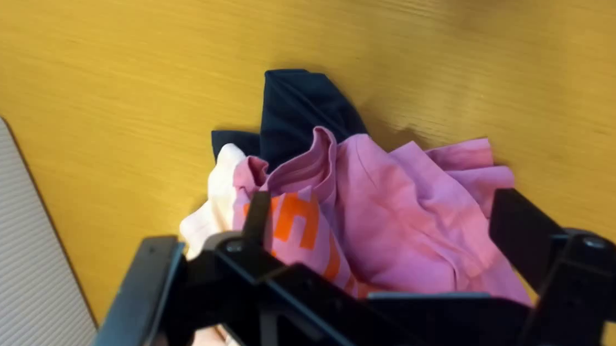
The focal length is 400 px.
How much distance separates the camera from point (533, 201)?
0.34 meters

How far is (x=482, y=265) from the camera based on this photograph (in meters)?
0.27

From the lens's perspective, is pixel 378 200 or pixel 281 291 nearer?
pixel 281 291

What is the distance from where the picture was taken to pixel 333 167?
28.4 centimetres

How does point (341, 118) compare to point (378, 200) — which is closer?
point (378, 200)

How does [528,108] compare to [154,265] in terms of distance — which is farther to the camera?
[528,108]

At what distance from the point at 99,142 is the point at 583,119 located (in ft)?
1.42

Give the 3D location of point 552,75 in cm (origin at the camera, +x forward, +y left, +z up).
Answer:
(31.1, -19.0, 7.6)

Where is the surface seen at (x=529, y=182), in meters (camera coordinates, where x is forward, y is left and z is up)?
(0.334, -0.184, -0.008)

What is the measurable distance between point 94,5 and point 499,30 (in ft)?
1.15

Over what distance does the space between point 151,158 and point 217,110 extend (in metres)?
0.09

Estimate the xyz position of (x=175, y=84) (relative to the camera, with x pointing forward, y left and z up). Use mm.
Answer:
(372, 122, 82)

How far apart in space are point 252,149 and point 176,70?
0.10 m

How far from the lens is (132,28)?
366mm

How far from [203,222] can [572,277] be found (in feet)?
1.07

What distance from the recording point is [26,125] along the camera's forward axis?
16.21 inches

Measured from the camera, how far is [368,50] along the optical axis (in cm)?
33.2

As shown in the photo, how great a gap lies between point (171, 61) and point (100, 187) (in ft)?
0.50

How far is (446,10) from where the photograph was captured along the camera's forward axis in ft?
1.03

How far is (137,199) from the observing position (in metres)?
0.41

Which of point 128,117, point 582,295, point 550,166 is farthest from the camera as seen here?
point 128,117

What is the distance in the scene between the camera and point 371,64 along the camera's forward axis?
33.4cm

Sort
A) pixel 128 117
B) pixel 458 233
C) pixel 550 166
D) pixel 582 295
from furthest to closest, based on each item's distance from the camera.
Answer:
pixel 128 117
pixel 550 166
pixel 458 233
pixel 582 295
